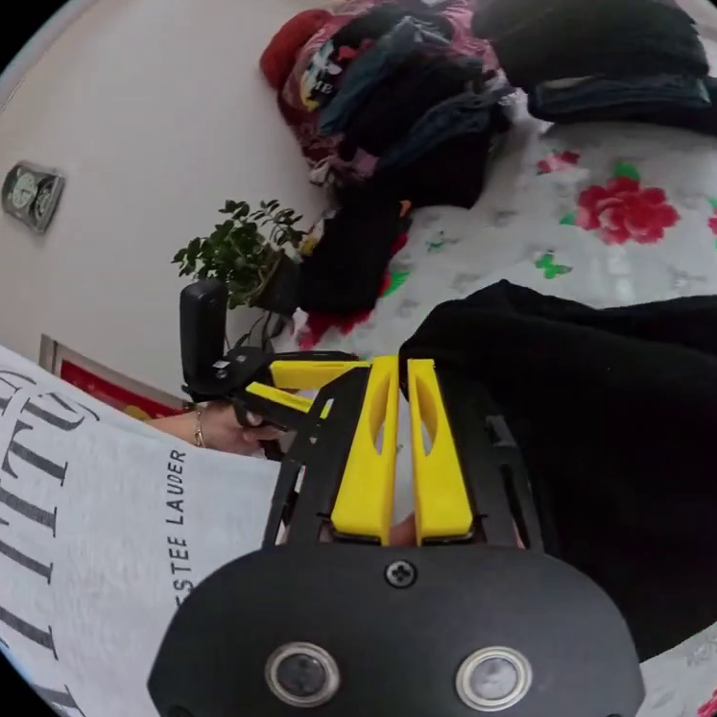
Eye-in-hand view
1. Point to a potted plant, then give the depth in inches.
column 246, row 255, 37 in
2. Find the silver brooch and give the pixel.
I can't spot any silver brooch.
